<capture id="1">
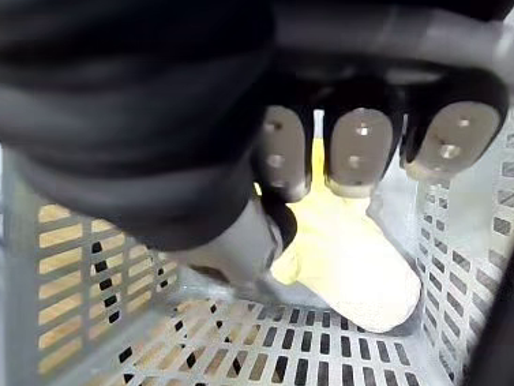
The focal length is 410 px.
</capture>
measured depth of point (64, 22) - 47mm
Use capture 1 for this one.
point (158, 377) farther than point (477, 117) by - 183mm
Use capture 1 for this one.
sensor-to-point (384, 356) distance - 284mm
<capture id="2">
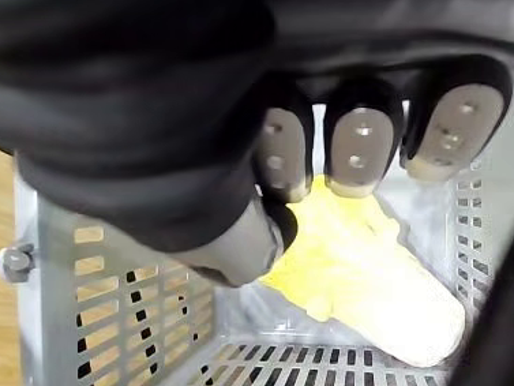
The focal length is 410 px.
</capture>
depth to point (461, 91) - 75mm
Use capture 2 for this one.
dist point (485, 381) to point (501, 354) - 6mm
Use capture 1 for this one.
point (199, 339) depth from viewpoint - 294mm
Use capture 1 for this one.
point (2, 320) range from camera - 222mm
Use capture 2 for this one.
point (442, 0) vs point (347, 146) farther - point (347, 146)
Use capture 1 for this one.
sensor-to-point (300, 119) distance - 86mm
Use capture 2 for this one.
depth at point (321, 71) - 79mm
